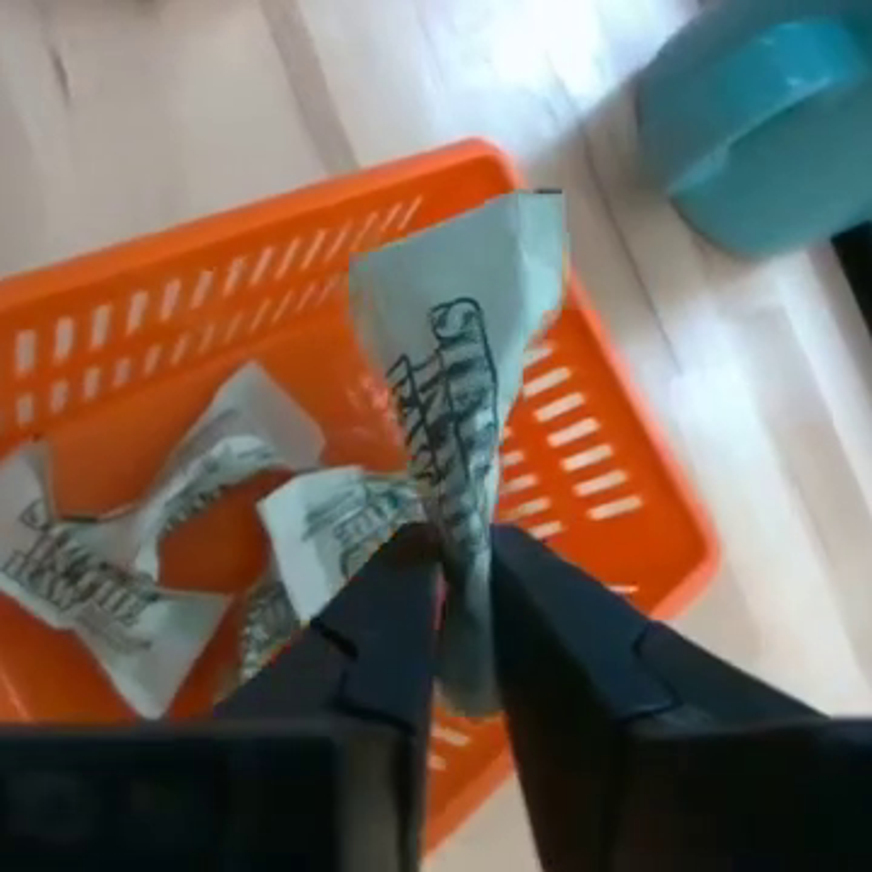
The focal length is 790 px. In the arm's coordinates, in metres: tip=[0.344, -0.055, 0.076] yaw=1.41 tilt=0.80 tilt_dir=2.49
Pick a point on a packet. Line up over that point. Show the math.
Packet: at (463, 521)
Spot straight below the gripper: (298, 616)
Error right in the picture ≈ -0.008 m, ignoring height (the point only appears right of the landing spot because of the viewpoint)
Error up in the picture ≈ 0.003 m
Picture right, in the arm's axes = (cos(yaw), sin(yaw)) = (cos(1.41), sin(1.41)) = (0.160, 0.987)
Picture up, in the arm's axes = (-sin(yaw), cos(yaw)) = (-0.987, 0.160)
Move = error right × picture right + error up × picture up = -0.008 × (0.160, 0.987) + 0.003 × (-0.987, 0.160) = (-0.004, -0.007) m
New position = tip + move = (0.344, -0.055) + (-0.004, -0.007) = (0.340, -0.062) m
Distance to move = √((-0.004)² + (-0.007)²) = 0.008 m
Already lined up (within 0.02 m)? 0.008 < 0.02, so yes
